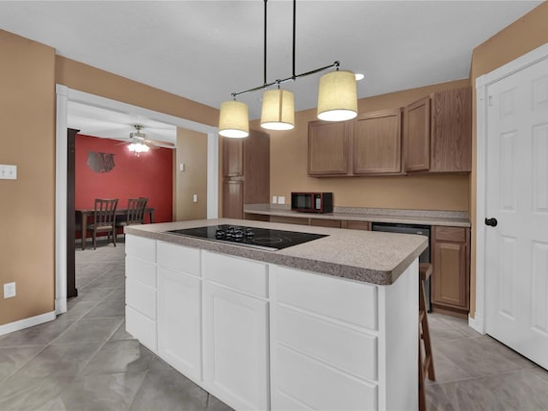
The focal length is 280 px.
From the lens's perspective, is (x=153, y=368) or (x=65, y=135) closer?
(x=153, y=368)

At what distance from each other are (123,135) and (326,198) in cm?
498

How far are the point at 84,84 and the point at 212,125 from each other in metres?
1.76

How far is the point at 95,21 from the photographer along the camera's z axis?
85.4 inches

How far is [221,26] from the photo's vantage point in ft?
7.27

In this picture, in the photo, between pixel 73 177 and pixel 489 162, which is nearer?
pixel 489 162

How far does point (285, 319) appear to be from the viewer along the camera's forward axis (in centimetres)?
118

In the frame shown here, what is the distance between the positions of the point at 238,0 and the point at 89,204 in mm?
6167

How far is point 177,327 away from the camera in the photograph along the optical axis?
1.71 m

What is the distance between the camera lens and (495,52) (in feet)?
7.48

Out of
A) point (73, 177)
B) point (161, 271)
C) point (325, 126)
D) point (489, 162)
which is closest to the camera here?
point (161, 271)

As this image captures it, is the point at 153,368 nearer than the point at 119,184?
Yes

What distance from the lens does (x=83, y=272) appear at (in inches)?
160

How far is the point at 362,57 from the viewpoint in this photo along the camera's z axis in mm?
2683

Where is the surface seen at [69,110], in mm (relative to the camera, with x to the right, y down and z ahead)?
(-3175, -1483, 4407)

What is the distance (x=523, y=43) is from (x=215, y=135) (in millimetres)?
3583

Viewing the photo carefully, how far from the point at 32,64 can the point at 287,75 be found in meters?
2.38

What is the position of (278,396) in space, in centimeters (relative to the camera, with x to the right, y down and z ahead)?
(2, 82, 122)

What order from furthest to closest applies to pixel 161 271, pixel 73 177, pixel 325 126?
pixel 325 126 > pixel 73 177 > pixel 161 271

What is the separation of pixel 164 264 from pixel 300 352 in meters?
1.05

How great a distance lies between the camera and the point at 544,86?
1.88 m

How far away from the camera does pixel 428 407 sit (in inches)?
60.4

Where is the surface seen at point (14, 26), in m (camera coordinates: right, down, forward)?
(-2.05, -1.42, 2.25)
